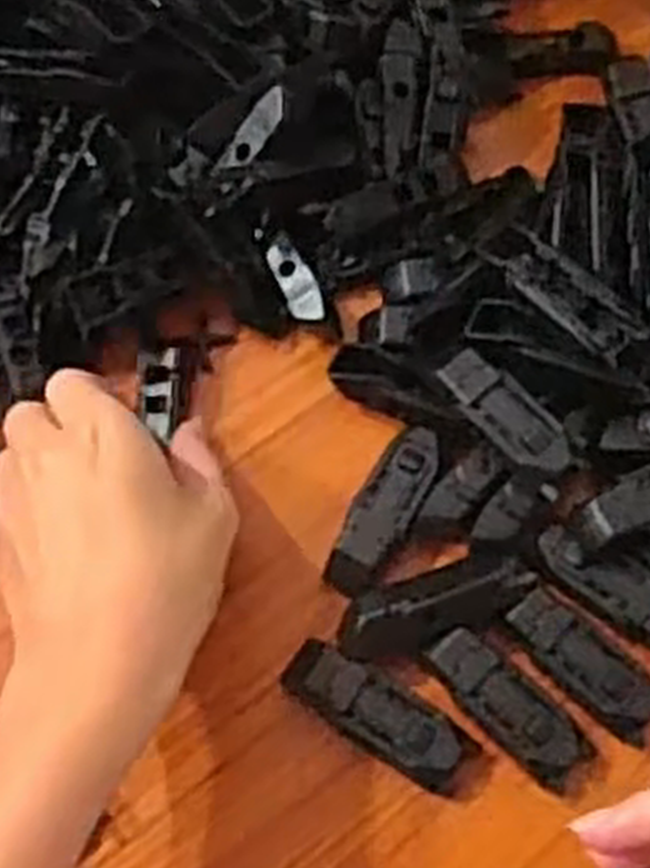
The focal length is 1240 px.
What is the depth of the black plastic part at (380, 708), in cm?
40.5
